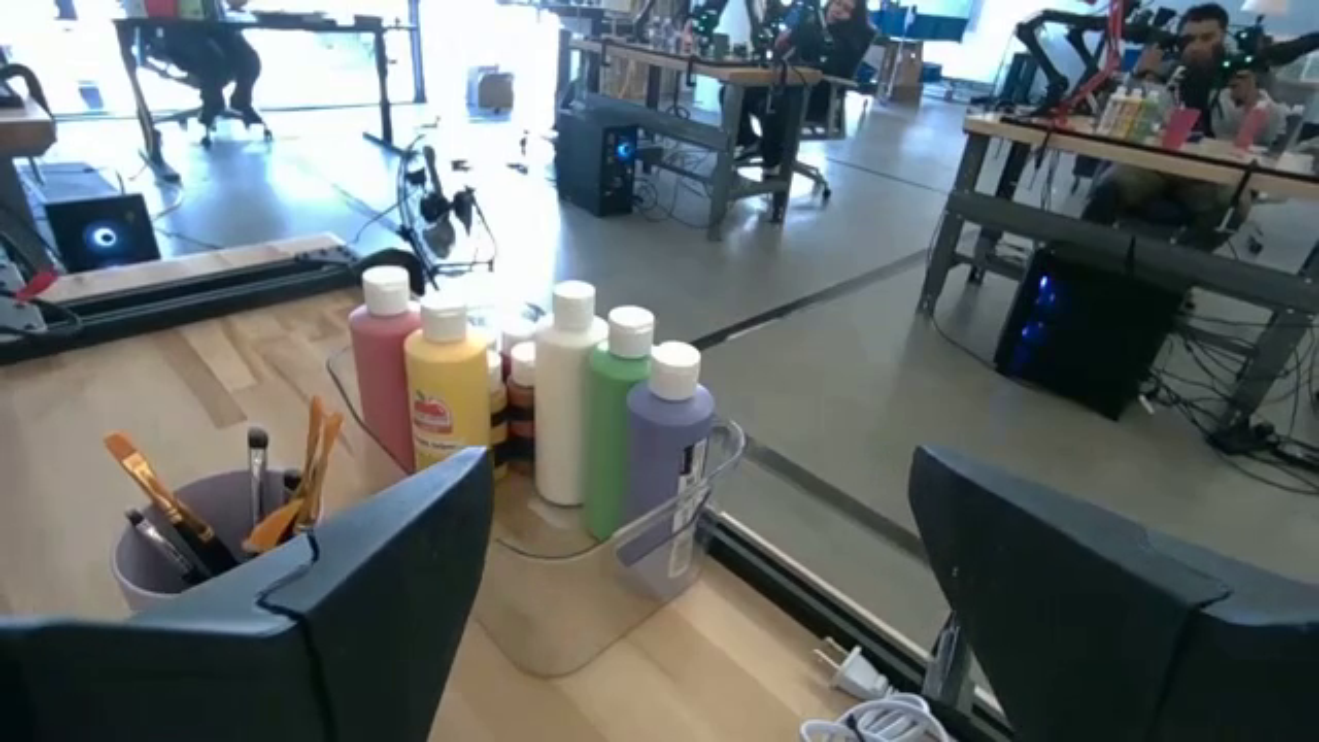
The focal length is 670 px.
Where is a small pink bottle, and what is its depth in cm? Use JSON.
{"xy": [386, 318], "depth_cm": 42.0}
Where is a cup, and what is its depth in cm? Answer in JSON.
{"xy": [217, 495], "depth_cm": 30.6}
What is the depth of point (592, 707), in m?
0.363
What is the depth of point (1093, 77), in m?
2.366
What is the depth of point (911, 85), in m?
4.922
